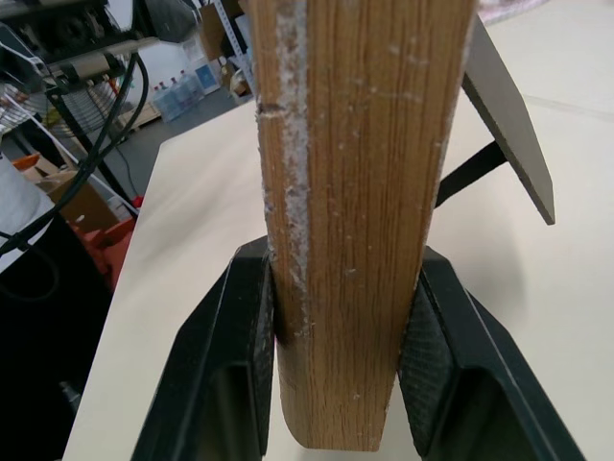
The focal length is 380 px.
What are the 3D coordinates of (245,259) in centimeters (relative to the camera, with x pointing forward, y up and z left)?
(7.5, -0.6, 1.1)

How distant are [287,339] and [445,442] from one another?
3.4cm

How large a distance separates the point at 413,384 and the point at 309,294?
2.7cm

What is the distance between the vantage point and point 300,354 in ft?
0.26

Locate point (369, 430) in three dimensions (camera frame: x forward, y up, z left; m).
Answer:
(0.097, -0.052, -0.018)

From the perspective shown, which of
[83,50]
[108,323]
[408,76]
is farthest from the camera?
[108,323]

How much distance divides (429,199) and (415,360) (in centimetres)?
3.0

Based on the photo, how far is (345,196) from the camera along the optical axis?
6.1 cm

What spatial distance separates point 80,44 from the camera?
196 mm

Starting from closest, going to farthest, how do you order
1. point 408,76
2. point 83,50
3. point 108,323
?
point 408,76
point 83,50
point 108,323

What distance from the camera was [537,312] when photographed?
16.3 centimetres

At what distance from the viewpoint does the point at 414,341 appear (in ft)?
0.23

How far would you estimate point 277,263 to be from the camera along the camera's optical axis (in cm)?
6.9

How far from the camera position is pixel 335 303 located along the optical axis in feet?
0.23

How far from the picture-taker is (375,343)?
0.08 m

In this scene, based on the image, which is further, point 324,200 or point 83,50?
point 83,50

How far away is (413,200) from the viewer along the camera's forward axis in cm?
6.1

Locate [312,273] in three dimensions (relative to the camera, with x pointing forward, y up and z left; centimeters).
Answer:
(6.7, -0.8, -0.2)

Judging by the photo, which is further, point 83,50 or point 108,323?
point 108,323

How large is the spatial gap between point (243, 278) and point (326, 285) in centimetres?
1.5

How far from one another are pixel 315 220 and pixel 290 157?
0.036 feet

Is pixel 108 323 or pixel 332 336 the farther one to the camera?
pixel 108 323

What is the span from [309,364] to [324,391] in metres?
0.01
